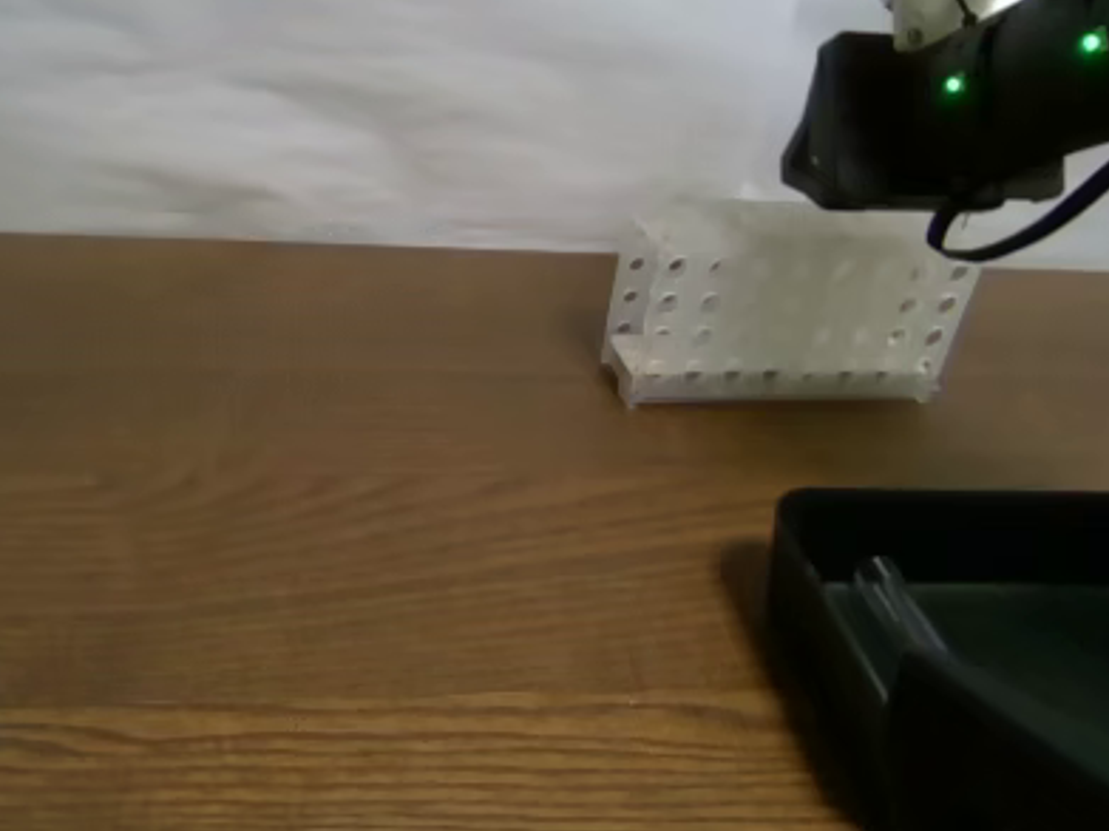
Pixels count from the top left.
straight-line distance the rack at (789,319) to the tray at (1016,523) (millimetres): 145
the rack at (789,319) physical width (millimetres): 104
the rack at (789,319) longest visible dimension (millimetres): 186
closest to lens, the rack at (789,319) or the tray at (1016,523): tray
